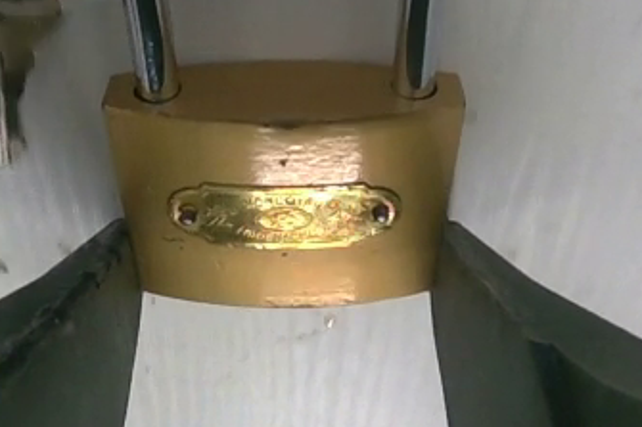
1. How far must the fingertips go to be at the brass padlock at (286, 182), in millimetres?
32
